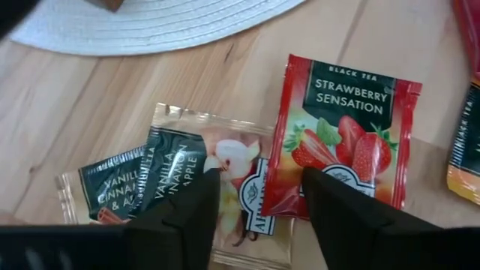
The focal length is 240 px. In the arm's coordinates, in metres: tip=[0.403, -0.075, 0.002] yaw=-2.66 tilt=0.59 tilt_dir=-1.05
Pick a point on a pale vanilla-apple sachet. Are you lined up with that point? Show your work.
Pale vanilla-apple sachet: pixel (226, 160)
Going straight down, the gripper lands at: (264, 179)
Gap right in the image ≈ -0.018 m
Gap up in the image ≈ 0.009 m
Image right, in the arm's axes = (cos(yaw), sin(yaw)) = (cos(-2.66), sin(-2.66)) = (-0.886, -0.463)
Image up, in the arm's axes = (-sin(yaw), cos(yaw)) = (0.463, -0.886)
Move = gap right × image right + gap up × image up = -0.018 × (-0.886, -0.463) + 0.009 × (0.463, -0.886) = (0.020, 0.000) m
Goal = tip + move = (0.403, -0.075) + (0.020, 0.000) = (0.423, -0.075) m
Distance to move = √(0.020² + 0.000²) = 0.02000 m
Lined up (within 0.02 m)? 0.02000 ≥ 0.02, so no
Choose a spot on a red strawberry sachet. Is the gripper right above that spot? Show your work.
Red strawberry sachet: pixel (345, 142)
Going straight down, the gripper lands at: (264, 179)
Gap right in the image ≈ 0.038 m
Gap up in the image ≈ 0.016 m
Image right, in the arm's axes = (cos(yaw), sin(yaw)) = (cos(-2.66), sin(-2.66)) = (-0.886, -0.463)
Image up, in the arm's axes = (-sin(yaw), cos(yaw)) = (0.463, -0.886)
Move = gap right × image right + gap up × image up = 0.038 × (-0.886, -0.463) + 0.016 × (0.463, -0.886) = (-0.026, -0.032) m
Goal = tip + move = (0.403, -0.075) + (-0.026, -0.032) = (0.377, -0.107) m
Distance to move = √((-0.026)² + (-0.032)²) = 0.041 m
Lined up (within 0.02 m)? 0.041 ≥ 0.02, so no
